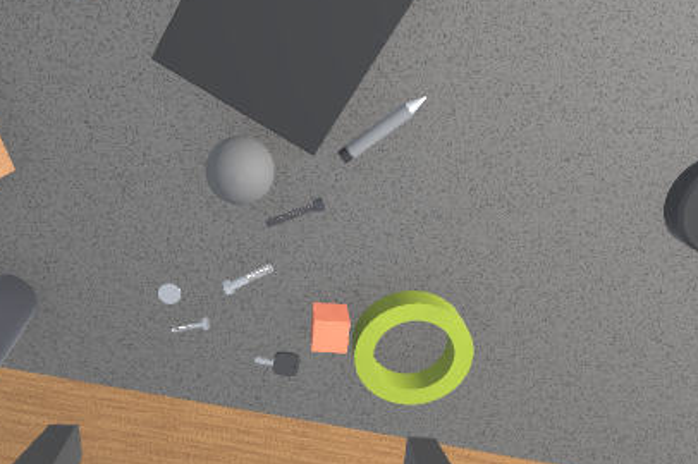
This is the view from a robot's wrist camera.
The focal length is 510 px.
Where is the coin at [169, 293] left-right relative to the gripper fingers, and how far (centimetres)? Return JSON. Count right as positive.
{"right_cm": -10.8}
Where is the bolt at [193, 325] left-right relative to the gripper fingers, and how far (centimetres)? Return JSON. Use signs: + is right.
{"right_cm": -8.5}
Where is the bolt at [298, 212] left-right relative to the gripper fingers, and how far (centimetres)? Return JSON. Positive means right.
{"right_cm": 1.5}
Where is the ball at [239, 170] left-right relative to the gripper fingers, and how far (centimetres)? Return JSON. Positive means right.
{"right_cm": -3.1}
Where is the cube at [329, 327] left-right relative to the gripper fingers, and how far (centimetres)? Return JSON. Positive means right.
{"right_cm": 4.3}
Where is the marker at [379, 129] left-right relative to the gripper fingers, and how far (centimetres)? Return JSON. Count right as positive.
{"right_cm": 8.1}
